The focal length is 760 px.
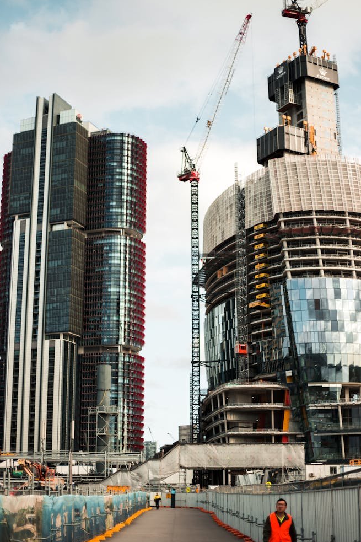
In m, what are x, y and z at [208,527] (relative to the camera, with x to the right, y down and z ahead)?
(1.93, 17.63, 52.29)

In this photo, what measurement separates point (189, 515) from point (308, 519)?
5126 cm

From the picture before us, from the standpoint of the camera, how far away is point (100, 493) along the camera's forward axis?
181 ft

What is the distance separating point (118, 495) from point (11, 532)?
118ft

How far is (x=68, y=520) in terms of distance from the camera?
101 feet

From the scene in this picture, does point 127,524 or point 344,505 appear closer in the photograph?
point 344,505

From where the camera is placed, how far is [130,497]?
224 feet

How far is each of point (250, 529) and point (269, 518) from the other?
66.2 feet

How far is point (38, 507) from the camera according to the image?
943 inches

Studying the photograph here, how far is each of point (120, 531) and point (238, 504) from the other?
747 centimetres

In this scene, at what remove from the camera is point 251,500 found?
4038 centimetres

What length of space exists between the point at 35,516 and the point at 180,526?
107ft

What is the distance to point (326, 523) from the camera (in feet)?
76.5

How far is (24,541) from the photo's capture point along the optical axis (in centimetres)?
2174

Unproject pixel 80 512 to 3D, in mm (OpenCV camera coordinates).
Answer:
(-4530, 10903, 34408)

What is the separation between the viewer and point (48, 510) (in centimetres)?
2611

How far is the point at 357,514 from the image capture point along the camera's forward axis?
19988 mm

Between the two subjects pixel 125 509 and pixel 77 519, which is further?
pixel 125 509

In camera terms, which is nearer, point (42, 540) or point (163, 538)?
point (42, 540)

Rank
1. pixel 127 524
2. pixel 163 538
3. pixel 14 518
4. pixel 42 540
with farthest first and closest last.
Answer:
pixel 127 524 > pixel 163 538 > pixel 42 540 > pixel 14 518

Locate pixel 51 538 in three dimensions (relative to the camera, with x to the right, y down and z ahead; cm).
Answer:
(-449, 932, 2655)

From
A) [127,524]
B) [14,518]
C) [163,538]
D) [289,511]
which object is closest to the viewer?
[14,518]

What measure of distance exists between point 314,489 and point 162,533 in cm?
2320
